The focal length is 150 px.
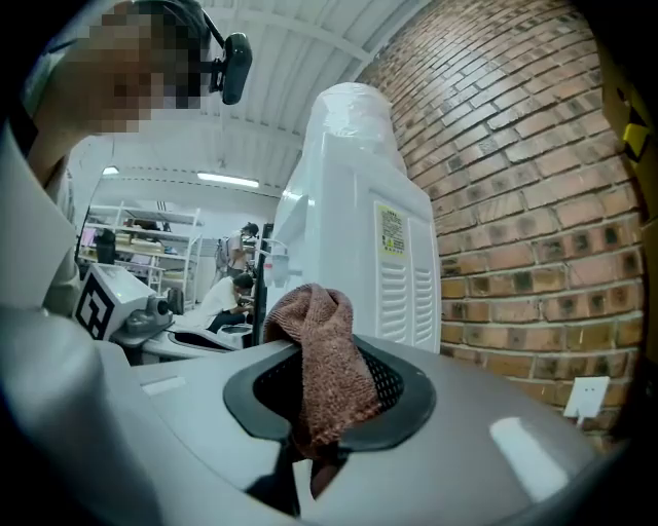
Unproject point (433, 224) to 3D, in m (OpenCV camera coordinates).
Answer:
(0.216, -0.073, 0.293)

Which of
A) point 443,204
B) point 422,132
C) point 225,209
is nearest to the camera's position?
point 443,204

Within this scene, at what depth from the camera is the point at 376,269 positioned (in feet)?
0.608

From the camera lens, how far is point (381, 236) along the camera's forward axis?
0.653 ft

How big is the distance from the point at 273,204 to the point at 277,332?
14.106 feet

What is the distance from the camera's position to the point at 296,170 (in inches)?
10.19

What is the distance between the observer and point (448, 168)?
37.2cm

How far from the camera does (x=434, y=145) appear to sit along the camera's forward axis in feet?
1.337

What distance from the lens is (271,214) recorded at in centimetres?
385.3

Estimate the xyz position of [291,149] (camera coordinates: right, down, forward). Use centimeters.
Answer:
(-68.6, -187.4, 230.1)

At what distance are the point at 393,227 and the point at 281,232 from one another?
214mm

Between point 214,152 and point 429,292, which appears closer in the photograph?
point 429,292

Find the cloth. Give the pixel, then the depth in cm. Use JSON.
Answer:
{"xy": [323, 375], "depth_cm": 6.7}

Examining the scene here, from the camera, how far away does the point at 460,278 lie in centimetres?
34.1

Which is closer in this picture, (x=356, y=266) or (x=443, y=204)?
(x=356, y=266)

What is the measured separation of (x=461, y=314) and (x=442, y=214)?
0.290 meters

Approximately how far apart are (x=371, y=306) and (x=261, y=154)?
3189 mm

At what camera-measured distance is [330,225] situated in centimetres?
15.9
